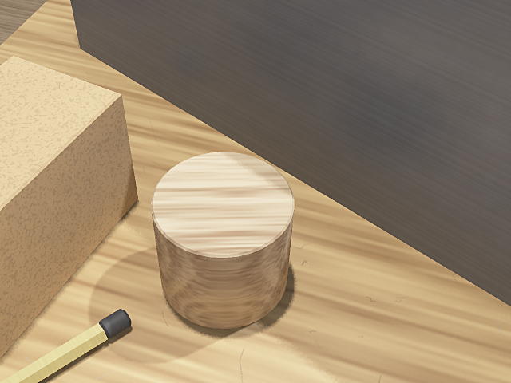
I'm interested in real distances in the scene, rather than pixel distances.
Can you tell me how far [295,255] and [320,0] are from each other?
0.099 metres

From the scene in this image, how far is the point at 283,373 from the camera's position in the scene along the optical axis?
22.7cm

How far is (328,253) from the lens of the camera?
0.264 meters

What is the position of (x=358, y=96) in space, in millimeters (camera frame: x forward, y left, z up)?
(240, -38, 35)

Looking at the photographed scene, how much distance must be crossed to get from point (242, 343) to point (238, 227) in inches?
1.86

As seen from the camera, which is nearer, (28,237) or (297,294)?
(28,237)

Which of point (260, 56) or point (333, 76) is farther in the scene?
point (260, 56)

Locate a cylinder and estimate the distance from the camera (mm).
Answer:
(223, 238), 212 mm

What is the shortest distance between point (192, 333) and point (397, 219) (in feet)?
0.306

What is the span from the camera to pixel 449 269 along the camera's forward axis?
0.260 m

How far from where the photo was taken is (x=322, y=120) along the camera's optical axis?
26.1 cm

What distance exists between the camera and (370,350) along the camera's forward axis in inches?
9.22

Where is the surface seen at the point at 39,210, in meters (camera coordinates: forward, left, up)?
(0.219, 0.072, -0.006)

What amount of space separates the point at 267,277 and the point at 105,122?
8.1 cm

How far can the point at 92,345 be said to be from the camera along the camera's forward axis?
8.97 inches

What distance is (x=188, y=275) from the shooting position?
21.9cm

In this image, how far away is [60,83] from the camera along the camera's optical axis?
24.3 centimetres

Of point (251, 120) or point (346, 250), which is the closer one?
point (346, 250)
